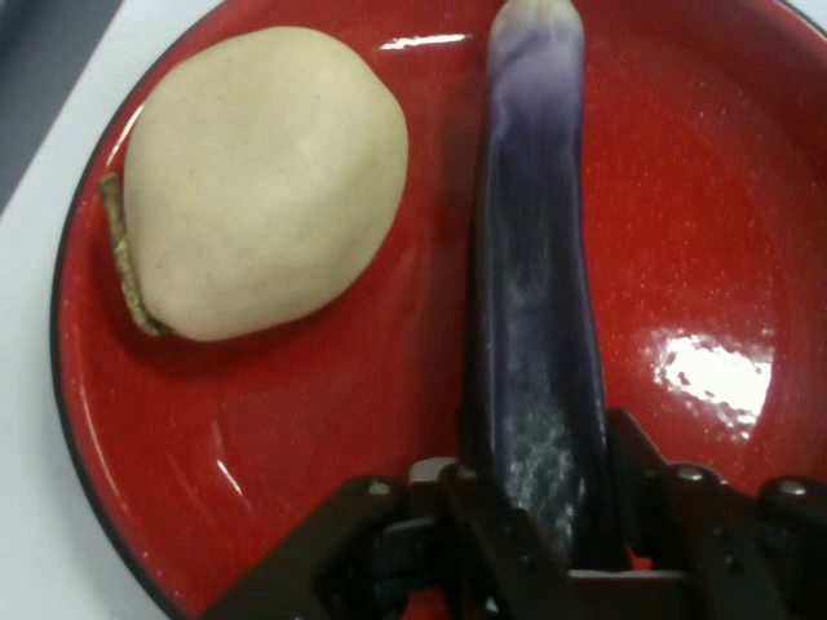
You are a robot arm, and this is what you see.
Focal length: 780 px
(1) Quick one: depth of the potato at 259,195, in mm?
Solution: Around 191 millimeters
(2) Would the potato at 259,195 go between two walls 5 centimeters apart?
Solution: Nope
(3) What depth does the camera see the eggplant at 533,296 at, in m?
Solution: Around 0.186 meters
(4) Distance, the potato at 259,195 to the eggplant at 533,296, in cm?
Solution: Around 7.1 centimeters
